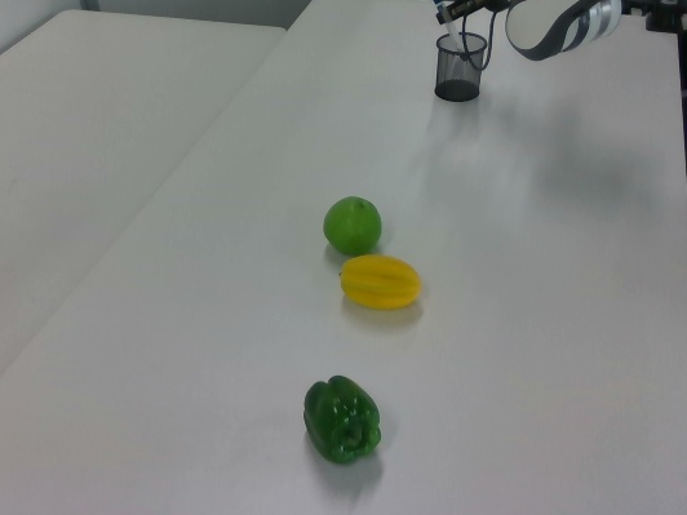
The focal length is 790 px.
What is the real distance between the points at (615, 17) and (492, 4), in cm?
20.1
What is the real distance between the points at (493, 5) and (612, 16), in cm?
20.0
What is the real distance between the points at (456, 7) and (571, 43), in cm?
24.4
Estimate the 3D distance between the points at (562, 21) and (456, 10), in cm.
26.7
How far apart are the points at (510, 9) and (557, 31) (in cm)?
8.0
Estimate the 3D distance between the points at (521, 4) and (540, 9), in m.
0.034
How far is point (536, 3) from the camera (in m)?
1.085
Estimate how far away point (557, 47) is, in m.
1.100
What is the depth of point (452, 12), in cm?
130.9
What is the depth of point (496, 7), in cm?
127.6
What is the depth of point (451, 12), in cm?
131.1
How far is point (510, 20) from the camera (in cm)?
112.2
